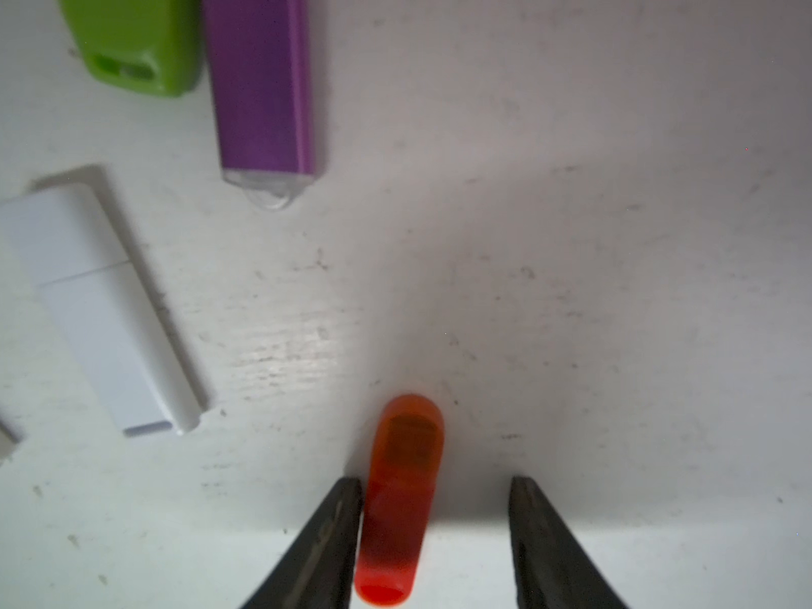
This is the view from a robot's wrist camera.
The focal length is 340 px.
finger-to-orange-red drive at (x=407, y=449) gap: 2.3 centimeters
the purple usb flash drive at (x=255, y=30) relative offset (hand frame): Left by 2.9 centimeters, up by 10.0 centimeters and forward by 0.7 centimeters
